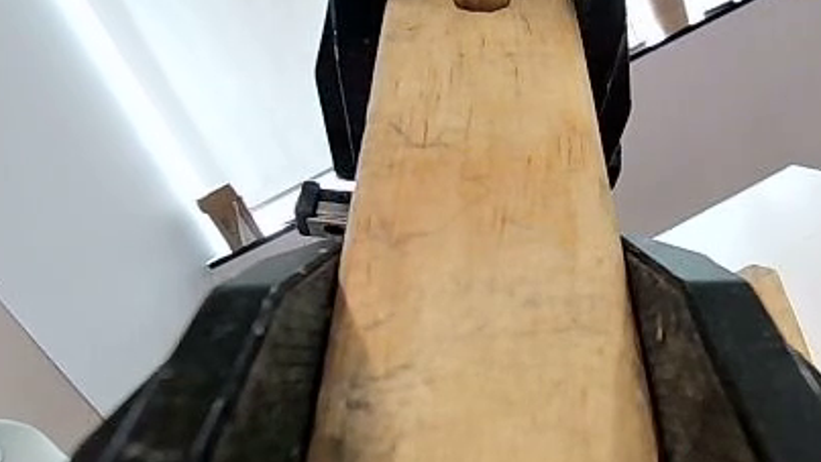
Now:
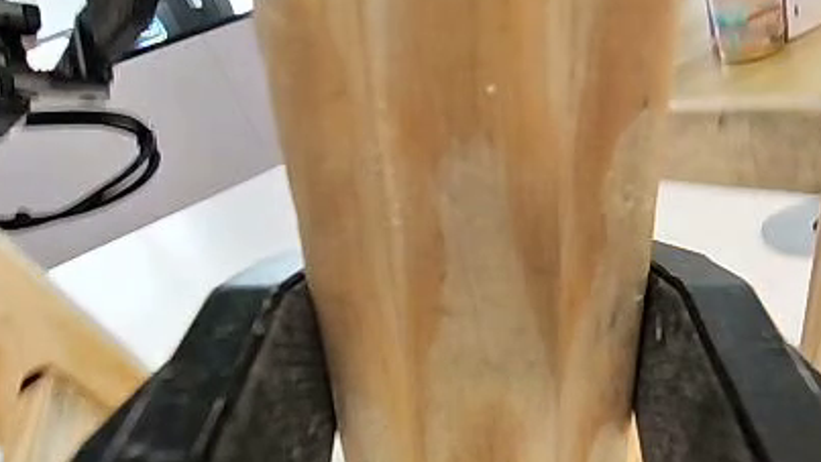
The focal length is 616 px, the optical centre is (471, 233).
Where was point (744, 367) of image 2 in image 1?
on the gripper
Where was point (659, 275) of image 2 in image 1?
on the gripper
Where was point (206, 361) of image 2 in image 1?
on the gripper
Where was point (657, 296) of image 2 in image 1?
on the gripper
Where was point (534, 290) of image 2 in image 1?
moved
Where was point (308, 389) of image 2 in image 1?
on the gripper
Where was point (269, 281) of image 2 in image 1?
on the gripper
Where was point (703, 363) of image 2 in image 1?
on the gripper
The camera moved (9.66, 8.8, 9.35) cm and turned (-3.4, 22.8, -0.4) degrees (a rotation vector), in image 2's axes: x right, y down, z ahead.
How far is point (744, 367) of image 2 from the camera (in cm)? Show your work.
Match in image 1: it moves with the camera, so can't triangulate
Estimated depth ≈ 6.2 cm
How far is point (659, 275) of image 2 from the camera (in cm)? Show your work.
Match in image 1: it moves with the camera, so can't triangulate
Estimated depth ≈ 7.9 cm
